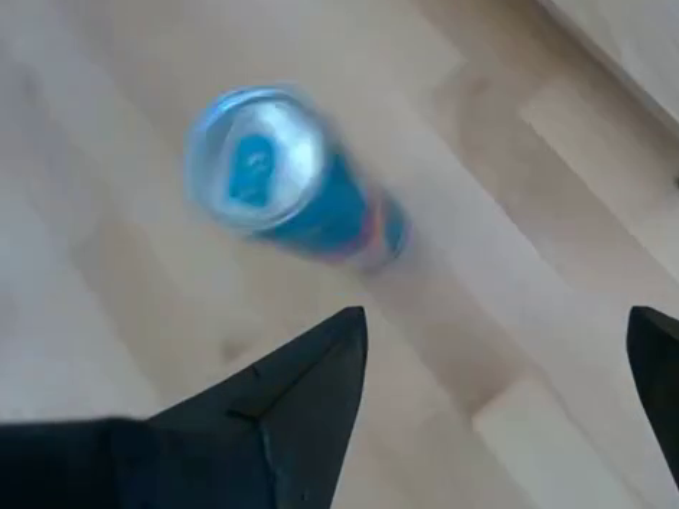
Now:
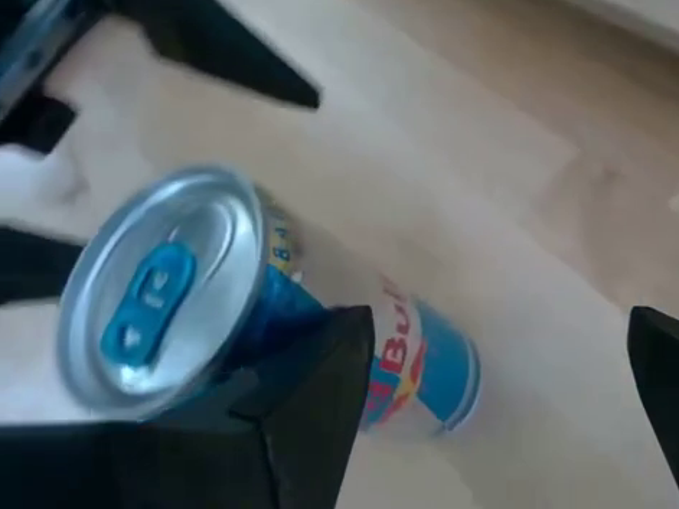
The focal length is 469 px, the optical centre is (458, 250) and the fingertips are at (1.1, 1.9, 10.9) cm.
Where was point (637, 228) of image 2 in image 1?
[497, 127]
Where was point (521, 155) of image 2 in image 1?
[421, 55]
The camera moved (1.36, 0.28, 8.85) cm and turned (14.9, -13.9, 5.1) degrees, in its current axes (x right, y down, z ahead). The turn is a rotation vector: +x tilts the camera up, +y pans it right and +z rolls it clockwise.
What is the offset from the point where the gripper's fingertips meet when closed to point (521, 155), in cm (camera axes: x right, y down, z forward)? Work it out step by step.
Same point in image 1: (421, 55)
Lens distortion: small
Without the rotation = (421, 55) rotated by (-14.9, 13.9, -5.1) degrees = (524, 185)
Shift in y = 185 - 155 = 30 px
Pixels from centre = 185 - 250 = -65 px
Depth = (focal length · move down - pixels from centre · move ahead) / shift = (469 · 0.28 - (-65) · 8.85) / 30 = (131.32 - (-575.25)) / 30 = 706.57 / 30 = 23.6 cm
Right of the camera = (x - centre x) · depth / focal length = (521 - 458) · 23.6 / 469 = 3.2 cm
Down from the camera = (y - centre y) · depth / focal length = (155 - 250) · 23.6 / 469 = -4.8 cm
Offset = (right, down, depth) - fingertips = (3.2, -4.8, 23.6) - (1.1, 1.9, 10.9) = (2.1, -6.7, 12.7) cm
Between the fingers? no
